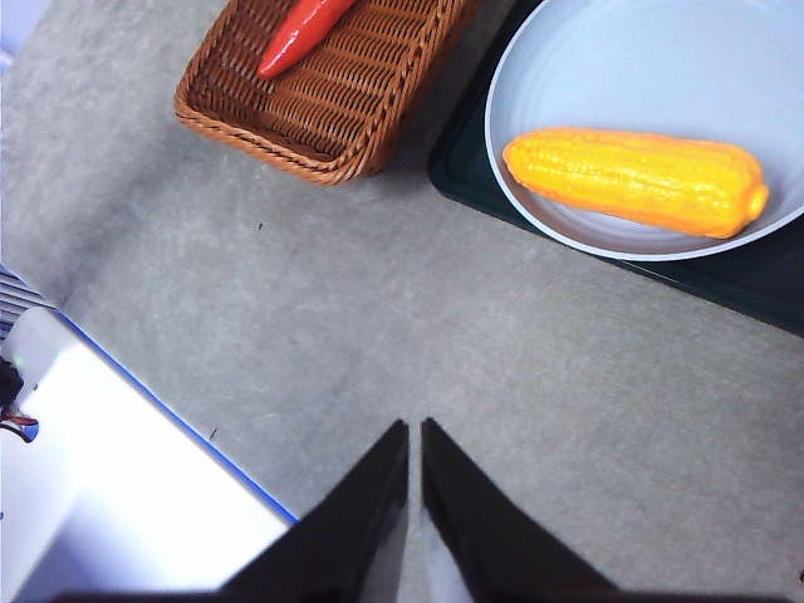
For the corn, the width is 1.7 inches.
Between the plate and the brown wicker basket, the one that comes first in depth is the plate.
The estimate for the length of the corn is 5.2 inches.
